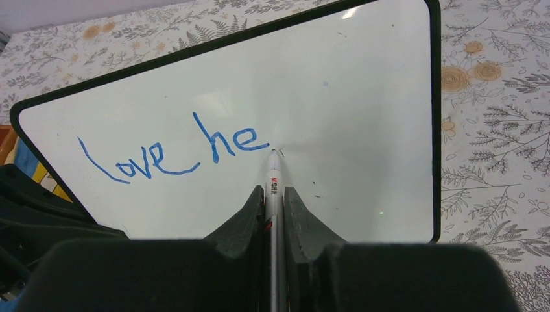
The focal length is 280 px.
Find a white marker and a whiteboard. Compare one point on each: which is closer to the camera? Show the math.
White marker: pixel (274, 296), depth: about 9.1 cm
Whiteboard: pixel (316, 90), depth: about 17.9 cm
Depths: 9.1 < 17.9
Answer: white marker
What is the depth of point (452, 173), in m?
0.29
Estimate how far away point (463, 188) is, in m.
0.28
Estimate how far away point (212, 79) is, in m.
0.18
